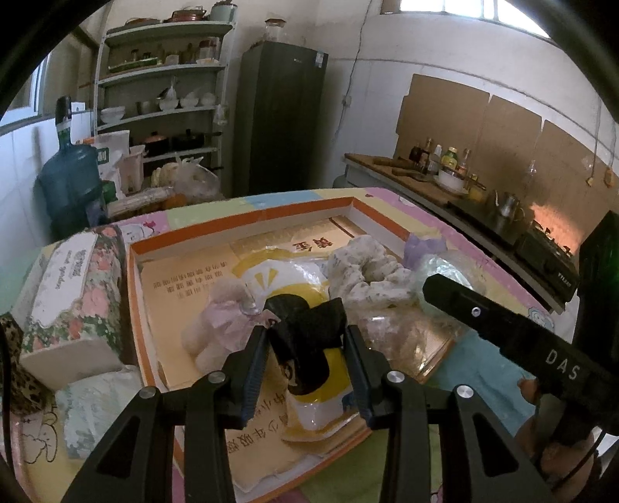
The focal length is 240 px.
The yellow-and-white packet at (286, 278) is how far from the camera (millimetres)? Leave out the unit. 125
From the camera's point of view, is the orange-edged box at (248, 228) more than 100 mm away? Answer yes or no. yes
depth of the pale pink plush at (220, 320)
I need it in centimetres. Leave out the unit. 13.7
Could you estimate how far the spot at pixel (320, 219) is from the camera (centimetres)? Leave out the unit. 31.5
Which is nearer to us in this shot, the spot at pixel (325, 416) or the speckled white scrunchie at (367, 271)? spot at pixel (325, 416)
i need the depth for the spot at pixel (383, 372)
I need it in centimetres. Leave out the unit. 7.9
